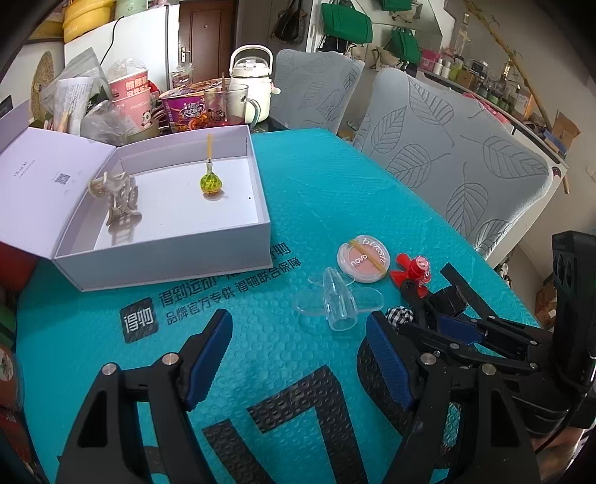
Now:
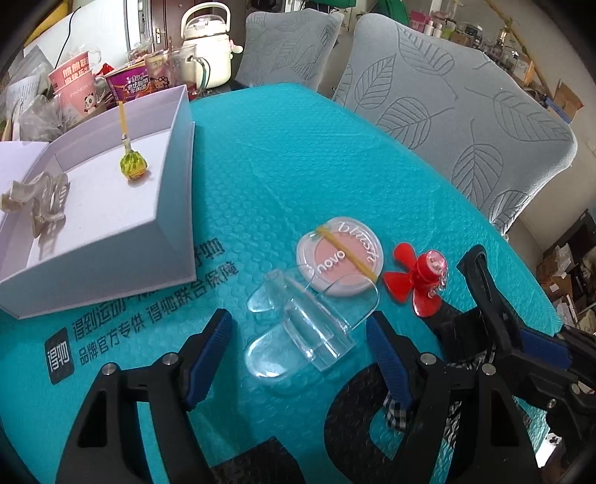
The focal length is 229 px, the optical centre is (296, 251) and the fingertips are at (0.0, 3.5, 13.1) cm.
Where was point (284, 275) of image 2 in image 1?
[329, 268]
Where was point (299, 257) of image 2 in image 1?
[339, 257]
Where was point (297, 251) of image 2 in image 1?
[337, 254]
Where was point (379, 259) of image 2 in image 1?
[387, 261]
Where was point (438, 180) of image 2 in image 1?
[431, 213]
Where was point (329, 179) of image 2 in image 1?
[355, 210]
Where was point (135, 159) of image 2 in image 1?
[215, 179]
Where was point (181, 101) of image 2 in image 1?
[251, 142]
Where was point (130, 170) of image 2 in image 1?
[210, 187]
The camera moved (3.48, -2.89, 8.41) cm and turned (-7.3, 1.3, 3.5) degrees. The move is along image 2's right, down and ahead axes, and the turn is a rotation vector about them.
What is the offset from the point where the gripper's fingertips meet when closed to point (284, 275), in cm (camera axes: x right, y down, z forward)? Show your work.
Match in image 1: (329, 268)
Lens distortion: small
Corrected for the turn = (329, 268) rotated by (7.3, -1.3, -3.5) degrees = (324, 237)
Parallax in x = 324 - 284 = 40 px
Pixels from centre = 324 - 296 = 28 px
Depth = (focal length · move right - pixels from centre · move ahead) / parallax = (229 · 3.48 - 28 · 8.41) / 40 = (796.92 - 235.48) / 40 = 561.44 / 40 = 14.0 cm
Right of the camera = (x - centre x) · depth / focal length = (284 - 296) · 14.0 / 229 = -0.7 cm
Down from the camera = (y - centre y) · depth / focal length = (275 - 251) · 14.0 / 229 = 1.5 cm
Offset = (right, down, depth) - fingertips = (-0.7, 1.5, 14.0) - (0.0, 3.5, 13.1) = (-0.7, -2.0, 0.9) cm
If I closed now, would that point be between the fingertips? no
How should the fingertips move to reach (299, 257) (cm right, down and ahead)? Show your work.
Match in image 1: (339, 257)
Lens distortion: small
Corrected for the turn = (339, 257) rotated by (7.3, -1.3, -3.5) degrees = (333, 225)
Parallax in x = 333 - 299 = 34 px
Pixels from centre = 333 - 296 = 37 px
Depth = (focal length · move right - pixels from centre · move ahead) / parallax = (229 · 3.48 - 37 · 8.41) / 34 = (796.92 - 311.17) / 34 = 485.75 / 34 = 14.3 cm
Right of the camera = (x - centre x) · depth / focal length = (299 - 296) · 14.3 / 229 = 0.2 cm
Down from the camera = (y - centre y) · depth / focal length = (257 - 251) · 14.3 / 229 = 0.4 cm
Offset = (right, down, depth) - fingertips = (0.2, 0.4, 14.3) - (0.0, 3.5, 13.1) = (0.2, -3.1, 1.2) cm
If I closed now, would that point be between the fingertips? no
